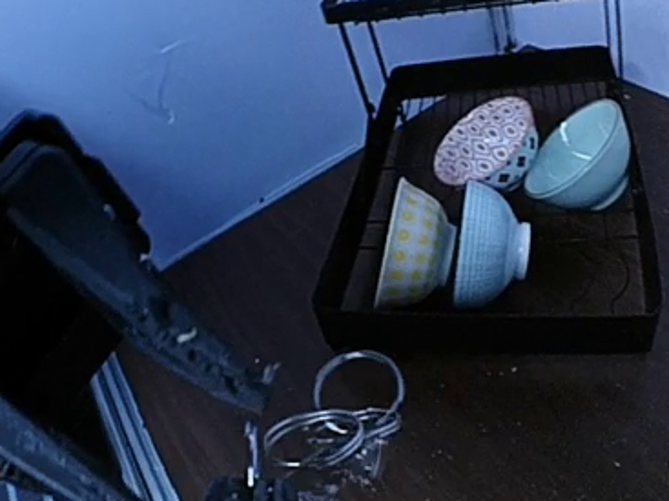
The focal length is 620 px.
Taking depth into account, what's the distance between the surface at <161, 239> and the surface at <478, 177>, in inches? 16.3 inches.
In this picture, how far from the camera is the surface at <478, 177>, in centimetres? 56.9 centimetres.
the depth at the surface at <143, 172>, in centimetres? 71.3 centimetres.
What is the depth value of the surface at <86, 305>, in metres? 0.173 metres.
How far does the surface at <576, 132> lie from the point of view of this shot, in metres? 0.572 metres.
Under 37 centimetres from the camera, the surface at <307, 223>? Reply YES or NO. NO.
